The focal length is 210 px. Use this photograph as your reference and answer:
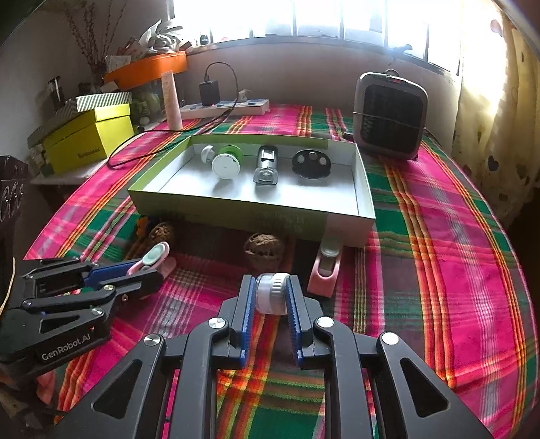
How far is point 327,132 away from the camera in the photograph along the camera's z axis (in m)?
0.373

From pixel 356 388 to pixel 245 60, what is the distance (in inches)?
29.26

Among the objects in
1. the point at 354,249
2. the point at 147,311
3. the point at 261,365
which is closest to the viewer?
the point at 261,365

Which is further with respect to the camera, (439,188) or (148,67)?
(148,67)

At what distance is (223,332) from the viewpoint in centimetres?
7.3

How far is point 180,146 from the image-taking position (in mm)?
273

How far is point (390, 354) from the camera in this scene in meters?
0.054

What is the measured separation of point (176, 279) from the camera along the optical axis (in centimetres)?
15.8

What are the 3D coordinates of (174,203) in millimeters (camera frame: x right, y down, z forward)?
(-90, -15, 187)

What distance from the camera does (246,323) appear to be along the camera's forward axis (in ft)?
0.261

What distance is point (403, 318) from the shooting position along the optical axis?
0.406 ft

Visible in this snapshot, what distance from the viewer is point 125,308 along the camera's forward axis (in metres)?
0.135

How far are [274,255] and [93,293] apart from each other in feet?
0.421

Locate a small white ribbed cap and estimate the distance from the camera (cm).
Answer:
(271, 292), 10.6 cm

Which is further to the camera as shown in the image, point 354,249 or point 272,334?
point 354,249

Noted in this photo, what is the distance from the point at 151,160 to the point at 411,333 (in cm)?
42.3

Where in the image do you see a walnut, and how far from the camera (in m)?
[264, 250], 0.149 m

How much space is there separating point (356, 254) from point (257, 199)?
116 mm

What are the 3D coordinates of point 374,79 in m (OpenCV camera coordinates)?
(0.152, -0.207, 0.234)
